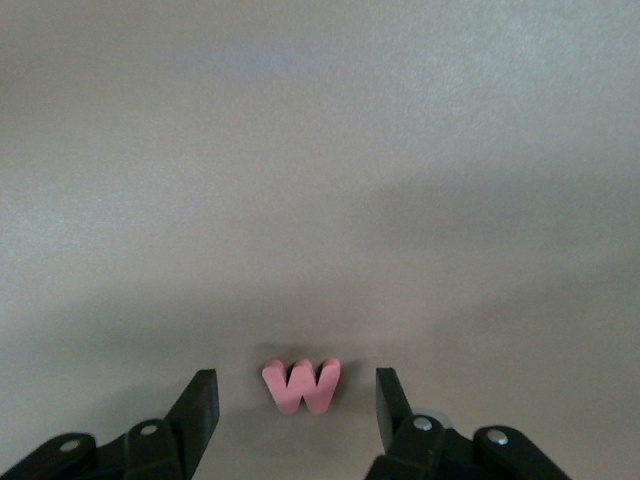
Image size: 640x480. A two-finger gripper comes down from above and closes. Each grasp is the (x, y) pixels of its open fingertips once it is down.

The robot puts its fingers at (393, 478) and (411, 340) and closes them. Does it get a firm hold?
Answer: No

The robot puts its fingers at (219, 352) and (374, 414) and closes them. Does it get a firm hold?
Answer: Yes

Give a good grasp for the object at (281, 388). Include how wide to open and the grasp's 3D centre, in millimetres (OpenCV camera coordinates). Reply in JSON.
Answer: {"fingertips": [[248, 382], [356, 392]], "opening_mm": 53, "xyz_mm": [-10, 72, 190]}

